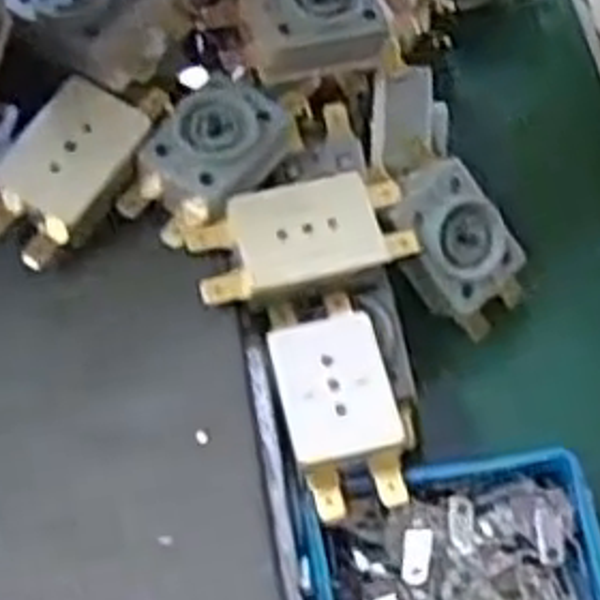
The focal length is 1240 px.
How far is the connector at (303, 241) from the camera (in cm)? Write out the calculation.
Edge pixels: (199, 290), (417, 237)
Real span ≈ 6.0 cm
Span in pixels = sqrt((417 - 199)^2 + (290 - 237)^2) = 224 px
Depth = focal length * real span / span in pixels = 1240 * 6.0 / 224 = 33.2 cm
